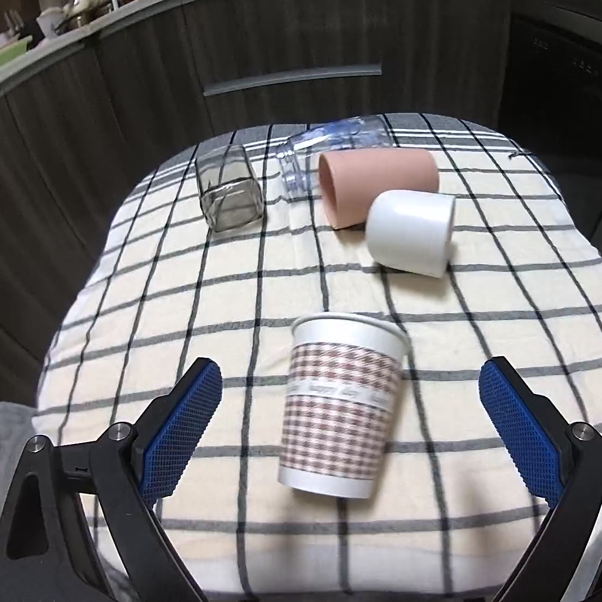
In the picture, does the path from the patterned paper cup at pixel x=346, y=359 to the white cup at pixel x=409, y=225 go down or up? -> up
When the plaid cloth at pixel x=449, y=519 is moved to the white cup at pixel x=409, y=225, is the motion up or down in the image? -> up
is the white cup at pixel x=409, y=225 less than 13 centimeters across
Reply YES or NO. -> YES
